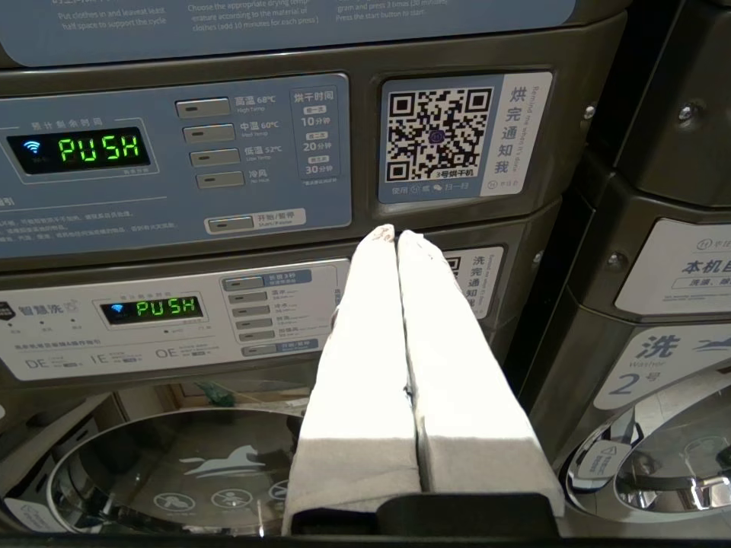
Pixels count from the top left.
Of the control panel @ (106, 167) and pixel (719, 85), the camera is farther from pixel (719, 85).
Pixel (495, 43) is at a depth of 10.9 in.
Ranking pixel (668, 478) and pixel (195, 106) by depth, the farther comes out as pixel (668, 478).
In camera coordinates, pixel (186, 371) has a depth of 17.1 in.
Between pixel (54, 68) and the control panel @ (106, 167), the distance is 2.3 in.
From the camera's viewpoint, the farther of pixel (54, 68) and pixel (575, 79) is pixel (575, 79).
